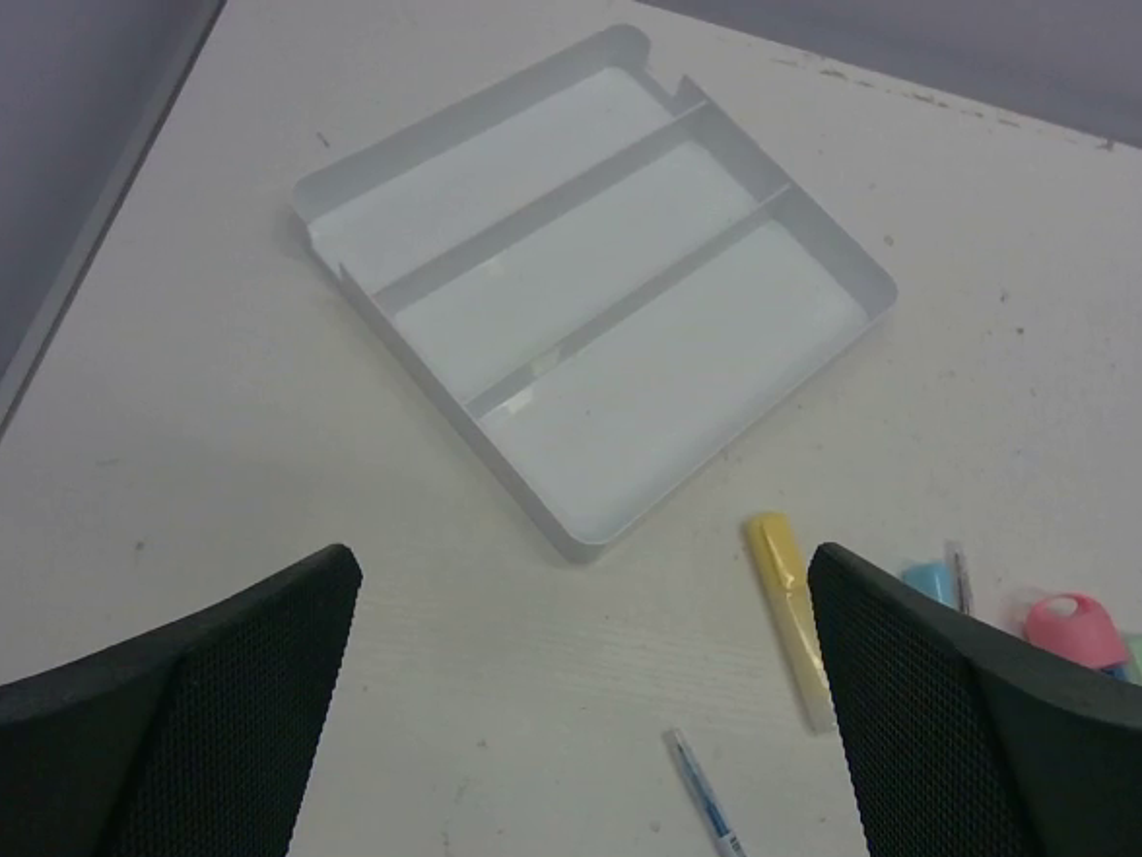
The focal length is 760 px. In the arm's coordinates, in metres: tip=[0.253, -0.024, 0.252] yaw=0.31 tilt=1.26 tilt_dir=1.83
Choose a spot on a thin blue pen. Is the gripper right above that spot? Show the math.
Thin blue pen: at (731, 850)
Spot straight below the gripper: (511, 719)
Gap right in the image ≈ 0.107 m
Gap up in the image ≈ -0.059 m
Image right, in the arm's axes = (cos(yaw), sin(yaw)) = (cos(0.31), sin(0.31)) = (0.952, 0.305)
Image up, in the arm's axes = (-sin(yaw), cos(yaw)) = (-0.305, 0.952)
Move = gap right × image right + gap up × image up = 0.107 × (0.952, 0.305) + (-0.059) × (-0.305, 0.952) = (0.120, -0.024) m
Target = tip + move = (0.253, -0.024) + (0.120, -0.024) = (0.373, -0.048) m
Length of the move = √(0.120² + (-0.024)²) = 0.122 m
Lined up (within 0.02 m)? 0.122 ≥ 0.02, so no
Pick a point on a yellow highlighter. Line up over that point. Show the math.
Yellow highlighter: at (773, 548)
Spot straight below the gripper: (511, 719)
Gap right in the image ≈ 0.134 m
Gap up in the image ≈ 0.088 m
Image right, in the arm's axes = (cos(yaw), sin(yaw)) = (cos(0.31), sin(0.31)) = (0.952, 0.305)
Image up, in the arm's axes = (-sin(yaw), cos(yaw)) = (-0.305, 0.952)
Move = gap right × image right + gap up × image up = 0.134 × (0.952, 0.305) + 0.088 × (-0.305, 0.952) = (0.101, 0.125) m
Target = tip + move = (0.253, -0.024) + (0.101, 0.125) = (0.354, 0.101) m
Length of the move = √(0.101² + 0.125²) = 0.161 m
Lined up already (within 0.02 m)? 0.161 ≥ 0.02, so no
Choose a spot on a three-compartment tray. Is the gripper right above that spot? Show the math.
Three-compartment tray: at (593, 271)
Spot straight below the gripper: (511, 719)
Gap right in the image ≈ 0.034 m
Gap up in the image ≈ 0.261 m
Image right, in the arm's axes = (cos(yaw), sin(yaw)) = (cos(0.31), sin(0.31)) = (0.952, 0.305)
Image up, in the arm's axes = (-sin(yaw), cos(yaw)) = (-0.305, 0.952)
Move = gap right × image right + gap up × image up = 0.034 × (0.952, 0.305) + 0.261 × (-0.305, 0.952) = (-0.047, 0.259) m
Target = tip + move = (0.253, -0.024) + (-0.047, 0.259) = (0.206, 0.235) m
Length of the move = √((-0.047)² + 0.259²) = 0.263 m
Lined up (within 0.02 m)? 0.263 ≥ 0.02, so no
